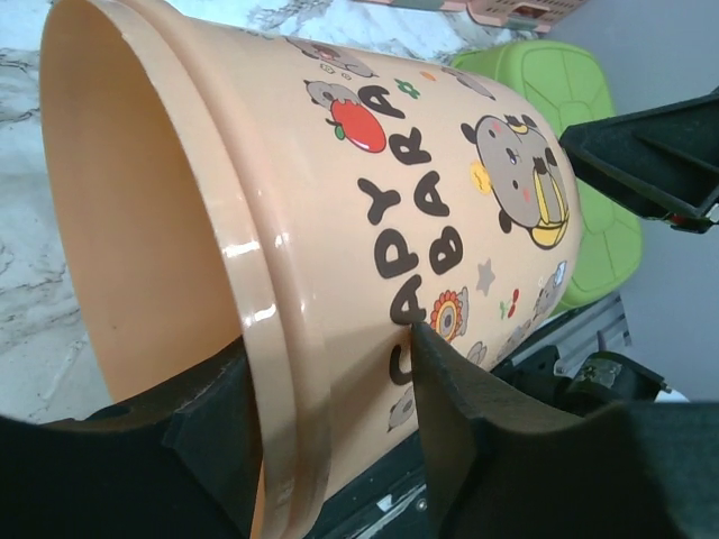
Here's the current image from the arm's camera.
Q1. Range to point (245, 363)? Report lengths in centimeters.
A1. 10.6 centimeters

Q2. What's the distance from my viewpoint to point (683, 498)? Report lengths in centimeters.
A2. 3.0 centimeters

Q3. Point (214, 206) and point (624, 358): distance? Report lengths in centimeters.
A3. 46.2 centimeters

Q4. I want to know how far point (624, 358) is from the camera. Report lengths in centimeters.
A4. 43.9 centimeters

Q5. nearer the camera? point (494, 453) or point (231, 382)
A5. Point (494, 453)

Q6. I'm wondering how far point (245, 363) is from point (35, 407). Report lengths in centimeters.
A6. 23.8 centimeters

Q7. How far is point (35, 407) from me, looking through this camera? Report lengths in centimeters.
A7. 26.2 centimeters

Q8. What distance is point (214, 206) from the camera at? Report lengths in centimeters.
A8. 9.9 centimeters

